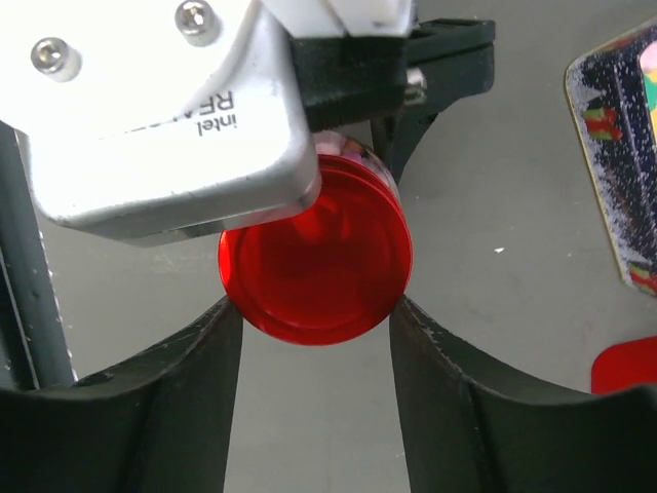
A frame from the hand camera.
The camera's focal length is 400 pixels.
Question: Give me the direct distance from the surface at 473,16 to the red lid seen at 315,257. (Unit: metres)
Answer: Roughly 0.190 m in a straight line.

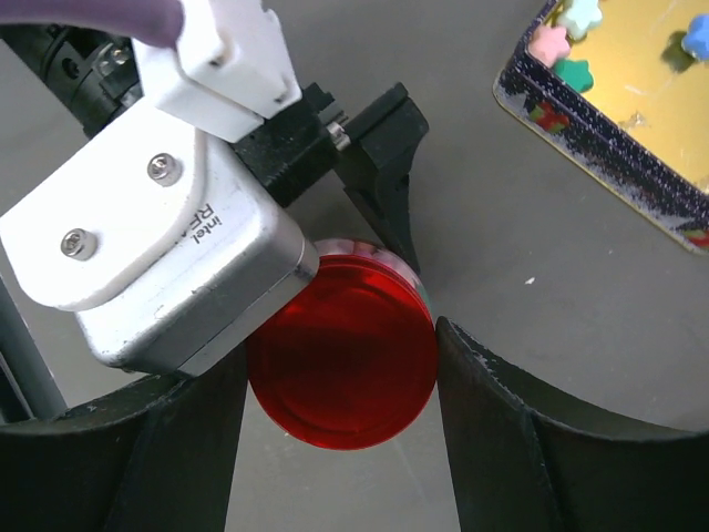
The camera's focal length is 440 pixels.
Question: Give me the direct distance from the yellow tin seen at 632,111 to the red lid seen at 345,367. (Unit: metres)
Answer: Roughly 0.240 m in a straight line.

